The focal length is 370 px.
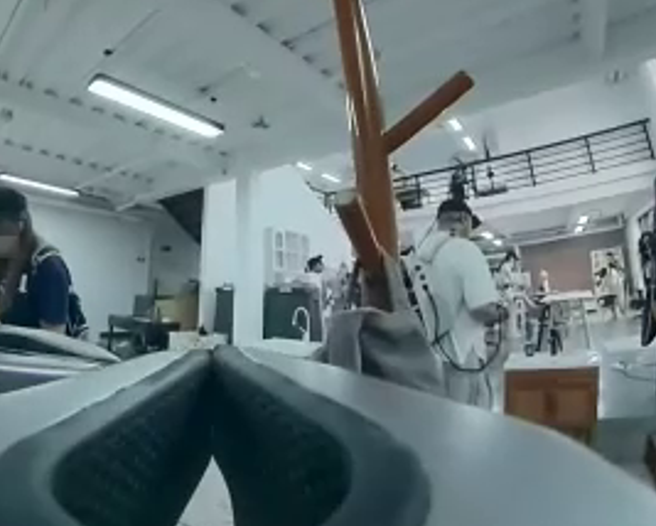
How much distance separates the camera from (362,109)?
1.042 ft

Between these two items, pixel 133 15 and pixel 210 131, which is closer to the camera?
pixel 133 15

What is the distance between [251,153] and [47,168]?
2.737m

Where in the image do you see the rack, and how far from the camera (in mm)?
[362,109], 317 mm

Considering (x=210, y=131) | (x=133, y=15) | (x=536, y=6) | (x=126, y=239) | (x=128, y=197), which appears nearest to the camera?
(x=133, y=15)

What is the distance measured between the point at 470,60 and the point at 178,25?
230.6 centimetres

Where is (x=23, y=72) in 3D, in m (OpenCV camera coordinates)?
(-2.429, -1.449, 2.047)

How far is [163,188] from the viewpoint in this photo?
4.302 m

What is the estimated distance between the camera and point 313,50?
2.424 metres

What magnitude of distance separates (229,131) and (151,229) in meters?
2.226

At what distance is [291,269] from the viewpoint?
466.5 centimetres

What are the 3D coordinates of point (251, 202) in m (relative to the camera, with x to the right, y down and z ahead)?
(-0.846, -0.665, 4.116)

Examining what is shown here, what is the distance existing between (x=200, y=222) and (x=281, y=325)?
5.810 ft

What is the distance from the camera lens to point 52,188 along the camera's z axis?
401.5cm

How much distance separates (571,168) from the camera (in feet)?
16.904

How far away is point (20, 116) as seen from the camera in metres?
2.721

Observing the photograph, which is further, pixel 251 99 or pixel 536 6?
pixel 251 99

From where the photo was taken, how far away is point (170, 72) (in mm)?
2437
